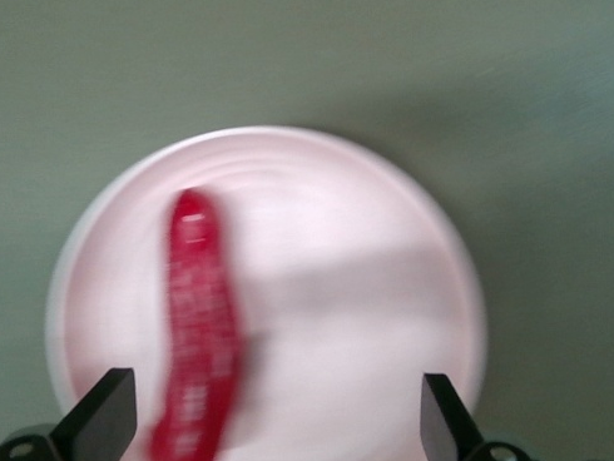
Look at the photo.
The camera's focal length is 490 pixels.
Prompt: Is it true that advancing the gripper 4 centimeters would make its fingertips undershoot the pink plate at 353,277? Reply YES or NO.
Response: YES

Prompt: Does the red chili pepper have to move left or right to be centred horizontally in the picture?
Response: right

Prompt: which way do i move the gripper sideways to get away from the pink plate at 353,277?
Response: left

